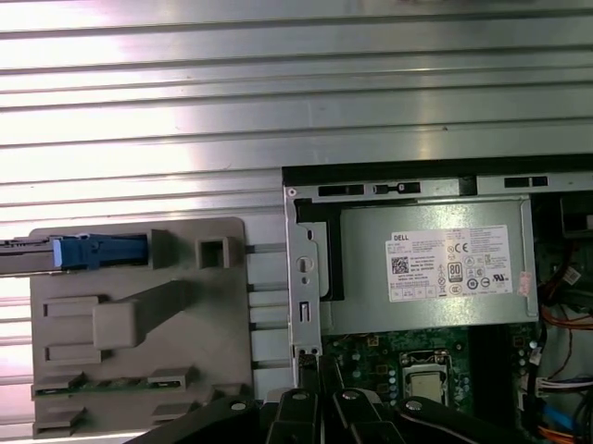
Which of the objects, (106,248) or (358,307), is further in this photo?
(106,248)

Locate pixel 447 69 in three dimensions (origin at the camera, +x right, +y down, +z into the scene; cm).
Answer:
(16.2, -16.9, 39.2)

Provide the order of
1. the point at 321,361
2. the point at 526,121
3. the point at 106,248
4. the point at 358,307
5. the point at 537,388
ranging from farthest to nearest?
the point at 526,121, the point at 537,388, the point at 106,248, the point at 358,307, the point at 321,361

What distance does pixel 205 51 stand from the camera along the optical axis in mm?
385

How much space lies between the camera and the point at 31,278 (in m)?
0.37

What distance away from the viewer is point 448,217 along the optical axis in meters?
0.22

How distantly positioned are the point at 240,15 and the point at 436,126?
24.1cm

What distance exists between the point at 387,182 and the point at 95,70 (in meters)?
0.34

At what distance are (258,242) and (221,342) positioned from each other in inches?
4.23

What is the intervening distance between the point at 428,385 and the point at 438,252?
0.19 metres

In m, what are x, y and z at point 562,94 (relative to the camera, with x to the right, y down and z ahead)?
(0.289, -0.143, 0.394)

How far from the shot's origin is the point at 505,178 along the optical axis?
0.711ft

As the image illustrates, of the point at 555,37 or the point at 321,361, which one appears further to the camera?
the point at 555,37

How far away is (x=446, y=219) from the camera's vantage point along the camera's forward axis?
8.83 inches

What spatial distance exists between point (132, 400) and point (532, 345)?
0.40 m

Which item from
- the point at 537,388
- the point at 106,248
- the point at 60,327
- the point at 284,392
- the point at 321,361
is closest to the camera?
the point at 284,392

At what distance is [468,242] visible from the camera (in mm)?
224

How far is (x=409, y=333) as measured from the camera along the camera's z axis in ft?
1.18

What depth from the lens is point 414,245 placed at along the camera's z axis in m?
0.22

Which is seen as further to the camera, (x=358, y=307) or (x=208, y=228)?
(x=208, y=228)

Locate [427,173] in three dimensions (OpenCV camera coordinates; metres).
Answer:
(0.077, -0.031, 0.215)

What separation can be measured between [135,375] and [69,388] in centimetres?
5.8

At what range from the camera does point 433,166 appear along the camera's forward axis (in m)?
0.21
